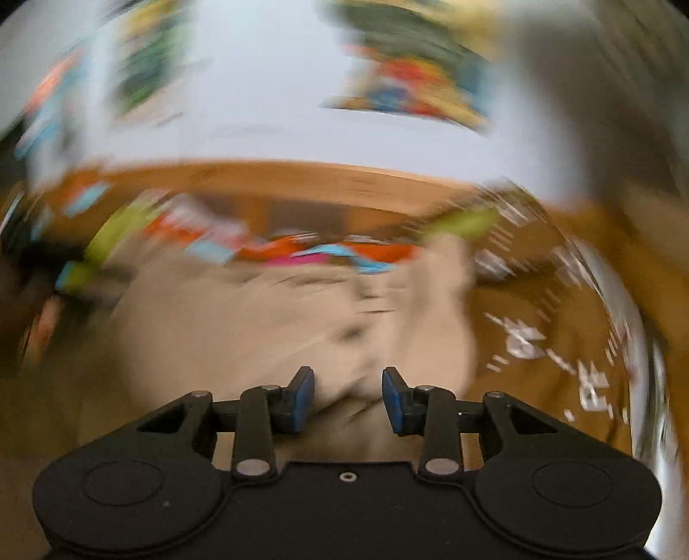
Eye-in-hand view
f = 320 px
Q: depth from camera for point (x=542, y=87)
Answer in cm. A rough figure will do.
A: 34
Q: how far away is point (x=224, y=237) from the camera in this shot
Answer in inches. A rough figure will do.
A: 20
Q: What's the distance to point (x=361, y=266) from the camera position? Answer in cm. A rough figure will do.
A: 40
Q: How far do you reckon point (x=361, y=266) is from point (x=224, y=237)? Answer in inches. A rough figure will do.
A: 10
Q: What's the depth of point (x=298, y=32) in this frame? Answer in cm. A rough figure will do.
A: 40
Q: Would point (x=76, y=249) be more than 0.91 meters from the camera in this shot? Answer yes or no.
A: no
